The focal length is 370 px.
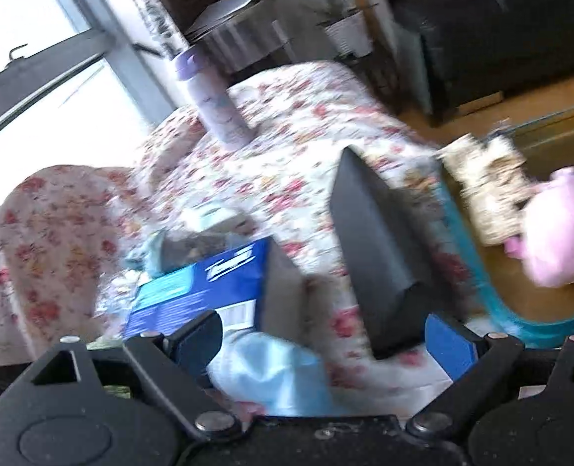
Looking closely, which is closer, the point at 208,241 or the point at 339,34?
the point at 208,241

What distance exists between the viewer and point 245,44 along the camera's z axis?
88.2 centimetres

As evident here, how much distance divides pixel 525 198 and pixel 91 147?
5.071 feet

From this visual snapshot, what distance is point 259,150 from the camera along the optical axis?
0.528 metres

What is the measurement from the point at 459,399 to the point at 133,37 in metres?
1.498

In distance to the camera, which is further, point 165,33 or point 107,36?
point 107,36

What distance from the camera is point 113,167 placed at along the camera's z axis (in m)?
0.710

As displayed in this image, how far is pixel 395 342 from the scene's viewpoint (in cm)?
20.9

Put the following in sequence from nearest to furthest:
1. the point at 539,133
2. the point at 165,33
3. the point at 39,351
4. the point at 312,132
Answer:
the point at 539,133 < the point at 39,351 < the point at 312,132 < the point at 165,33

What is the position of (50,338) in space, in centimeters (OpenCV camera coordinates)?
(-29.9, 13.1, 38.2)

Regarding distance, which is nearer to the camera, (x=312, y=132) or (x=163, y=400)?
(x=163, y=400)

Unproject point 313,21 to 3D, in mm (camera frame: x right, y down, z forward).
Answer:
(71, -677, 1053)

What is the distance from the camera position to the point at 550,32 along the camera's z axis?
724 mm

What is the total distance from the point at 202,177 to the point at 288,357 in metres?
0.455

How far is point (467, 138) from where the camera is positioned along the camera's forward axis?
0.287 meters

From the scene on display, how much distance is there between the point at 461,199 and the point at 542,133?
0.378ft

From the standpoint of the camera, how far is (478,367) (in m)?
0.075

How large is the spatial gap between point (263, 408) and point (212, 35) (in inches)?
37.15

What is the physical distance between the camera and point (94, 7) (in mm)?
1086

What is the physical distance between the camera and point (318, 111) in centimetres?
49.8

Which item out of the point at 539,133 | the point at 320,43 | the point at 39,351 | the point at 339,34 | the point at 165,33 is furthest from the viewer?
the point at 320,43

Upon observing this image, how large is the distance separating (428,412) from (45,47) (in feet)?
4.043

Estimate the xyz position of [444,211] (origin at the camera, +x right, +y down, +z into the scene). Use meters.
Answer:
(0.124, -0.017, 0.275)
